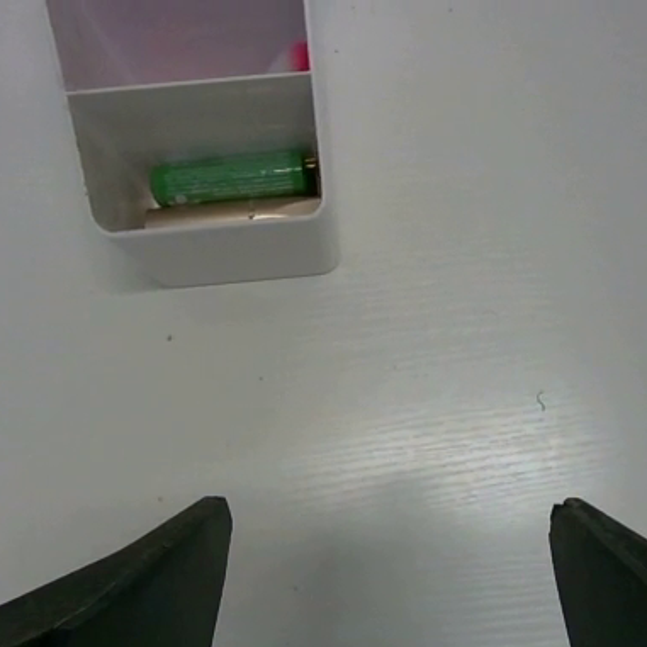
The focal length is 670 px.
**Question:** the depth at the green tube at (281, 174)? (Unit: centimetres)
**Answer:** 29.2 centimetres

**Question:** The green tube at (281, 174) is how far from the white compartment box at (221, 101)? (Unit: centimetres)
**Answer:** 4.2 centimetres

**Question:** how long is the green tube at (281, 174)
(Unit: centimetres)
**Answer:** 7.4 centimetres

**Question:** need width of the green tube at (281, 174)
(Unit: centimetres)
**Answer:** 1.8 centimetres

